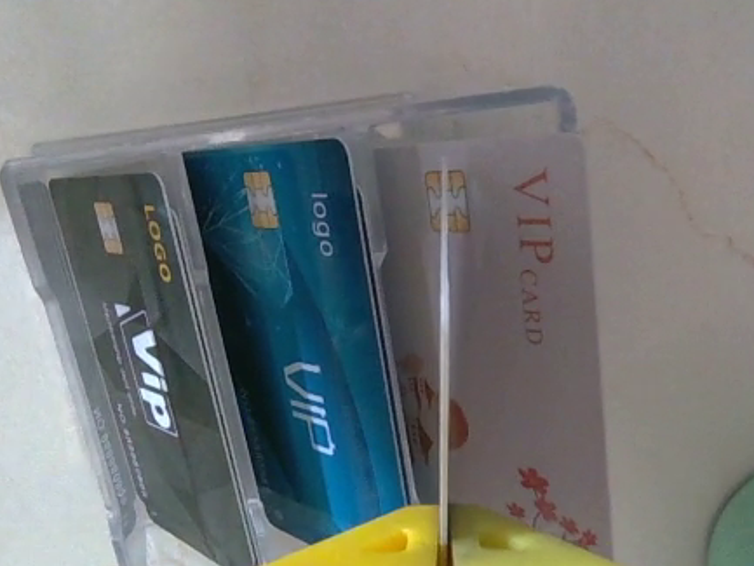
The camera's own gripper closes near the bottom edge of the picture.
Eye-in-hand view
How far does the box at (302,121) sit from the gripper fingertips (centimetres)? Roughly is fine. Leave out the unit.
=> 10
